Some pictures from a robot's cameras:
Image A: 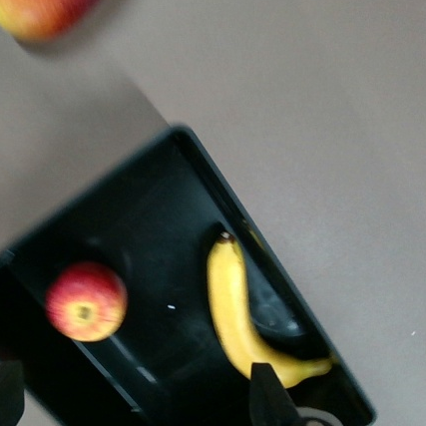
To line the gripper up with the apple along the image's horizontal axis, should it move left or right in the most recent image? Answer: left
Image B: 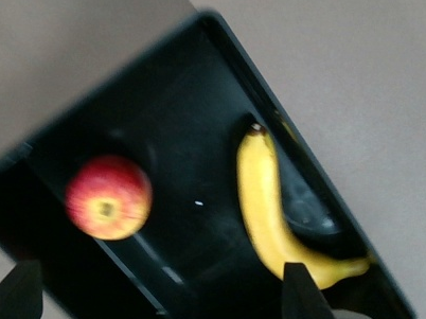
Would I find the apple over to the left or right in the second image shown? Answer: left
